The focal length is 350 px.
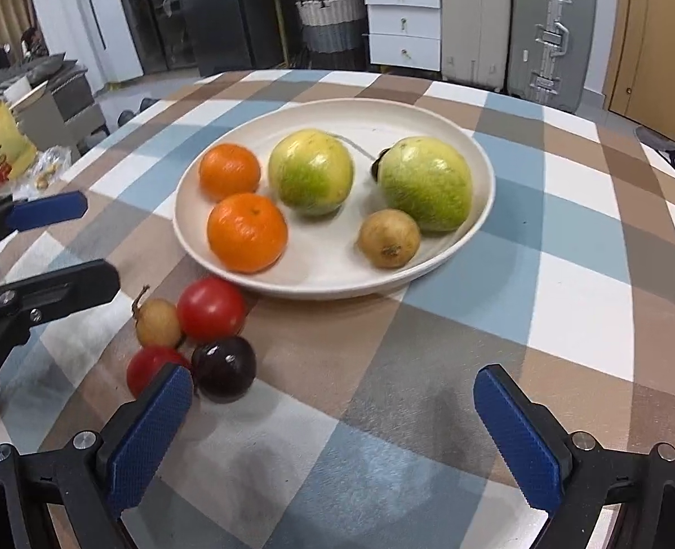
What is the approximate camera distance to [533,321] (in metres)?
0.15

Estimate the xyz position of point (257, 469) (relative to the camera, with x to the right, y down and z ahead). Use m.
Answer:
(-0.032, 0.078, 0.120)

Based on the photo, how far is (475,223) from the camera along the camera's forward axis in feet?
0.53

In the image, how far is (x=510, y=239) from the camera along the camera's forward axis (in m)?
0.19

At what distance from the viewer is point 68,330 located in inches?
6.75

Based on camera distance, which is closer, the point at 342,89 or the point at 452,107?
the point at 452,107

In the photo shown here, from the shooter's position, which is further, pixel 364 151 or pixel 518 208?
pixel 364 151

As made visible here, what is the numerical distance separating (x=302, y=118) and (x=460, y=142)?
13.0 cm

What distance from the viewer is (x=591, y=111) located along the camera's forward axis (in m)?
1.30

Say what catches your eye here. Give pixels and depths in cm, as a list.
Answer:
- small brown fruit (389,238): 15.8 cm
- cream plate (325,248): 18.9 cm
- dark plum (224,368): 12.9 cm
- small yellow-brown fruit (158,322): 14.4 cm

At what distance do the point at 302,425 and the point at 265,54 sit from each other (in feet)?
7.03

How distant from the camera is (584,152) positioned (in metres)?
0.25

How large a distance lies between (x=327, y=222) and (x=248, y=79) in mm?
349

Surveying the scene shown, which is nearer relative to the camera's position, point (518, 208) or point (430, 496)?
point (430, 496)

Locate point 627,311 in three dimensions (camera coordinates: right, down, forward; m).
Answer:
(0.164, 0.021, 0.144)

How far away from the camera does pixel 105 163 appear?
31.9 centimetres

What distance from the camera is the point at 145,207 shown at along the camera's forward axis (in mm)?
244

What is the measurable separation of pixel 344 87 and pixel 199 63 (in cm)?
216.1
